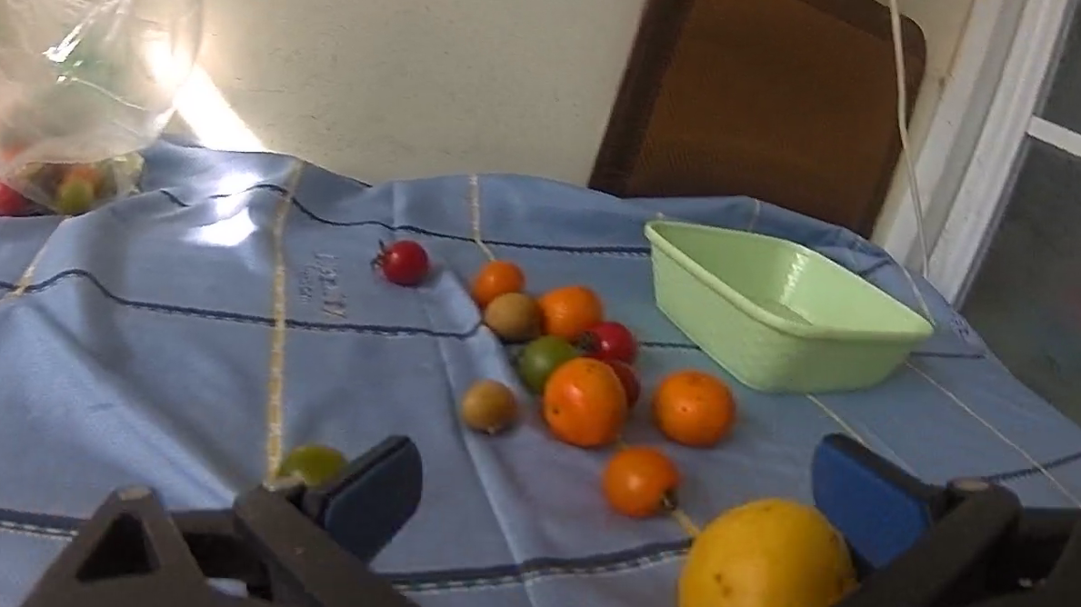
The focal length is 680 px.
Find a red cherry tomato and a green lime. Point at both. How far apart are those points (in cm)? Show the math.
Red cherry tomato: at (607, 341), depth ≈ 35.6 cm
Green lime: at (546, 353), depth ≈ 31.9 cm
Gap in the image plane ≈ 2.8 cm
Depth gap = 35.6 - 31.9 = 3.7 cm
Total distance = √(gap in the image plane² + depth gap²) = √(2.8² + 3.7²) = 4.6 cm
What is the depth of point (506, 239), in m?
0.526
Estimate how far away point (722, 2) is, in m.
0.567
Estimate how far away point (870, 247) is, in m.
0.751
